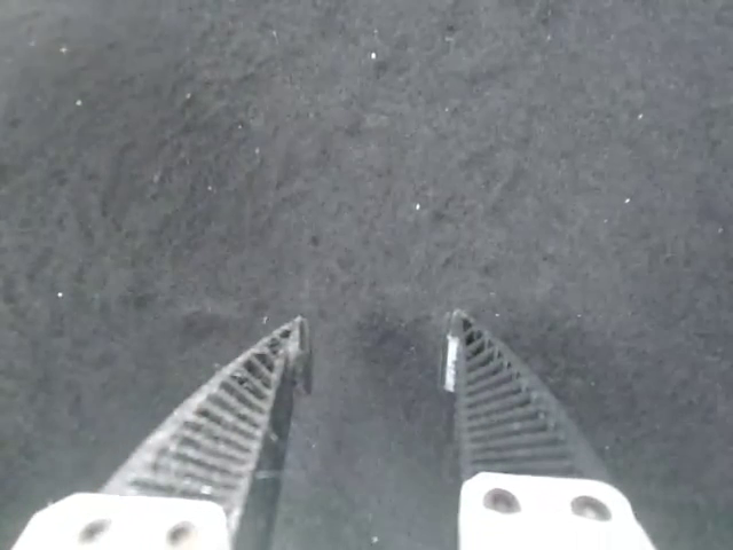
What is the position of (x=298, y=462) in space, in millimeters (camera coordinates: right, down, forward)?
(-17, 54, 143)

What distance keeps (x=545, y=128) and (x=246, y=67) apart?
0.088 meters

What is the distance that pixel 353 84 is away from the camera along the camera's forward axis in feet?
0.493

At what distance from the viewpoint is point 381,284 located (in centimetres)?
14.5

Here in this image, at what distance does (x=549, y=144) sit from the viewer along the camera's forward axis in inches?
5.78

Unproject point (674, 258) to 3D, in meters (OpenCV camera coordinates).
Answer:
(0.086, -0.002, 0.143)

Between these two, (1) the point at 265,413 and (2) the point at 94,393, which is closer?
(1) the point at 265,413

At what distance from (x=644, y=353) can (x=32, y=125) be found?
0.185 metres

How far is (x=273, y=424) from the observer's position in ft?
0.322

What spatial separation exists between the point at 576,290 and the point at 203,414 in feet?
0.335

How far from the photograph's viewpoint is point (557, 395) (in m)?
0.141

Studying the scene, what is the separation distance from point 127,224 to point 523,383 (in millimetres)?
115

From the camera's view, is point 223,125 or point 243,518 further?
point 223,125

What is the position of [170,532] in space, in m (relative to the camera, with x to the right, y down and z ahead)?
(-0.026, 0.037, 0.072)

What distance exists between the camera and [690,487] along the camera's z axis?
5.41 inches

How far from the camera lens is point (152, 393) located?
146mm

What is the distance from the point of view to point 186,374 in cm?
14.6

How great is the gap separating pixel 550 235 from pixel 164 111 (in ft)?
0.380

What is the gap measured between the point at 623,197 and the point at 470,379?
2.98 inches

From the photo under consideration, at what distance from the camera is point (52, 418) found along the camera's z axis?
0.147m

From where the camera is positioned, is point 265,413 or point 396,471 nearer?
point 265,413
